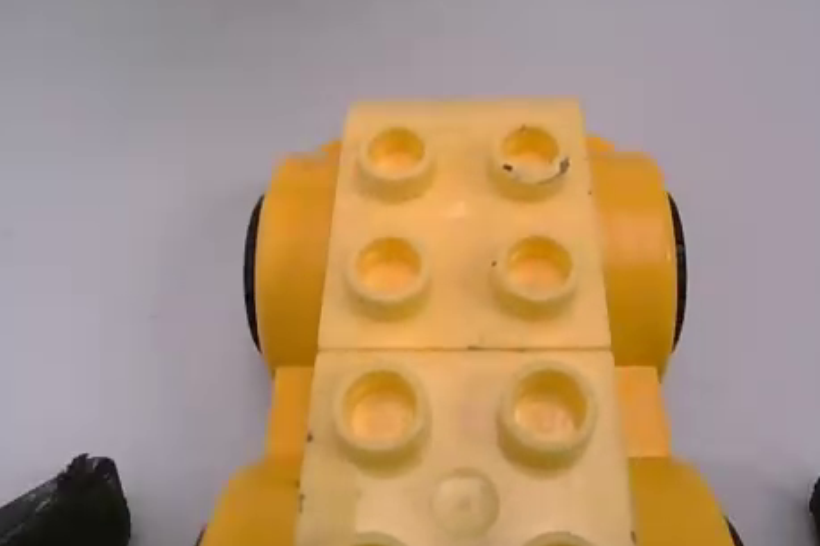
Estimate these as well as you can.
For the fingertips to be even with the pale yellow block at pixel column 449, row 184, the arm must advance 11 millimetres.
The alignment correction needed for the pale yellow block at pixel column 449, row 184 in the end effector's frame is 2 millimetres left and 41 millimetres up.
